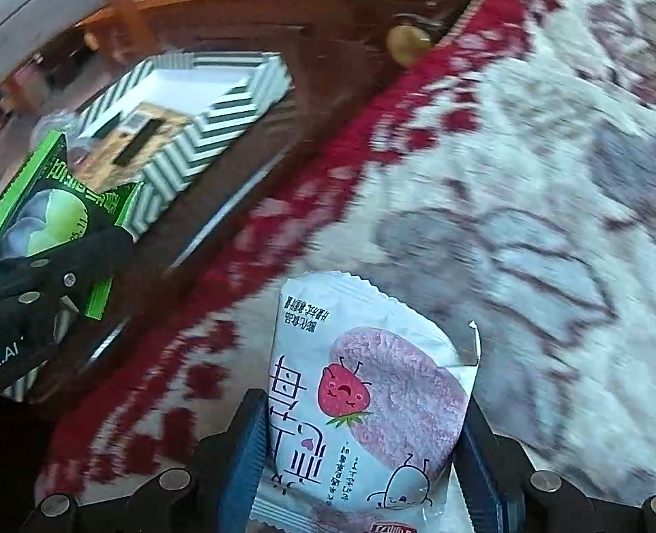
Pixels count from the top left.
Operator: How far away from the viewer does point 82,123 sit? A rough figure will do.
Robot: The distance from the camera to point 82,123 comes out to 39 cm.
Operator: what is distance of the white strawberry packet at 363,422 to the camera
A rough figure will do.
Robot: From the lens, the white strawberry packet at 363,422 is about 10 cm away.
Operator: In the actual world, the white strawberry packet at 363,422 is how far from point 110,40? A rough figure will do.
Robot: The 3D distance between the white strawberry packet at 363,422 and point 110,40 comes to 154 cm.
